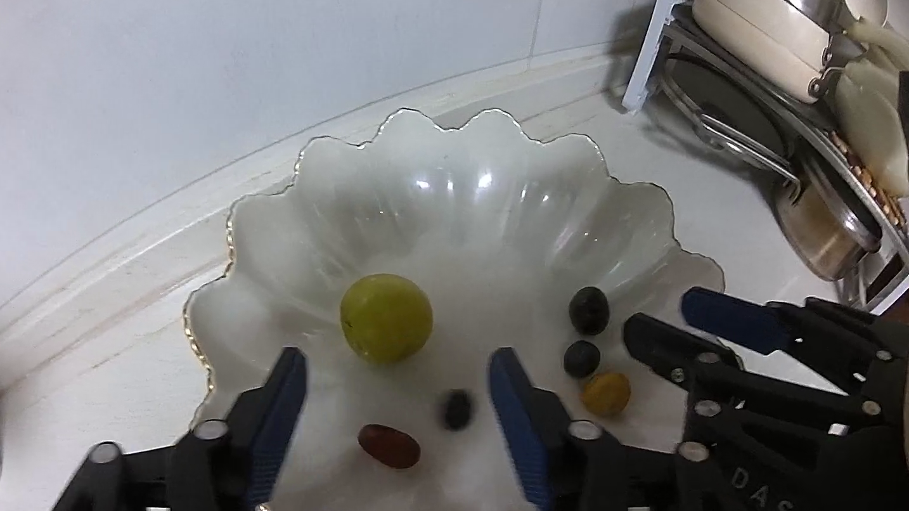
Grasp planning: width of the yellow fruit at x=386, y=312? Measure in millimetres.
46 mm.

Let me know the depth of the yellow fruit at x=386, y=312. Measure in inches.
7.3 in.

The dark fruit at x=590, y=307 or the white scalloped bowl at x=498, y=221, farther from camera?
The white scalloped bowl.

